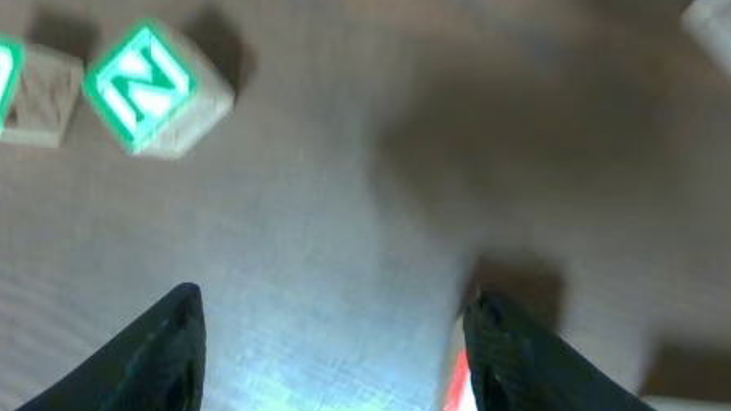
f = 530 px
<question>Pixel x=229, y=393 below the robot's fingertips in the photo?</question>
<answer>yes</answer>
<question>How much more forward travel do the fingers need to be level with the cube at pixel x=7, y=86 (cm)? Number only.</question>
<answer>8.2</answer>
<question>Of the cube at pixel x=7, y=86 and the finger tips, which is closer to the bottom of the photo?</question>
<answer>the finger tips</answer>
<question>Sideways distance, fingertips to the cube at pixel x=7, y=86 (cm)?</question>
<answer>10.1 left</answer>
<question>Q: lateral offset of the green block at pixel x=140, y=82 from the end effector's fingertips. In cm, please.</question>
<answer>5.6 left</answer>
